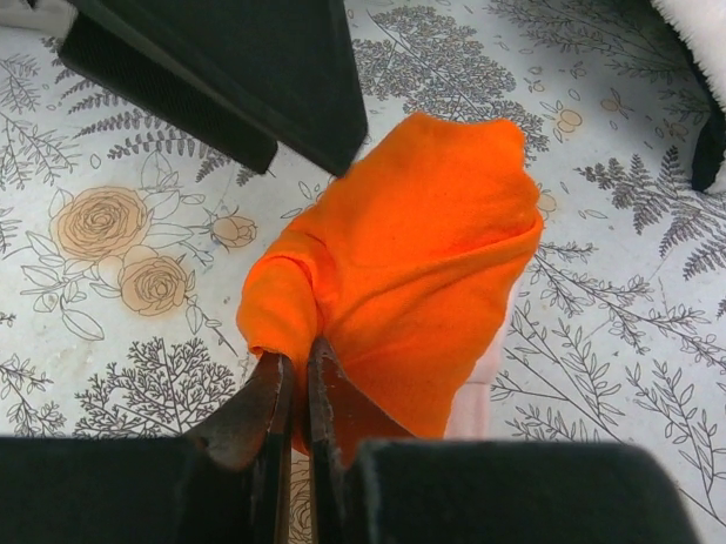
Determine whether the floral cloth at [37, 235] is positioned to the right of the gripper in the frame.
No.
how far ahead of the gripper tips is the floral cloth at [37, 235] along its axis
A rough figure will do. Say it as you would aloud.
Seven centimetres.
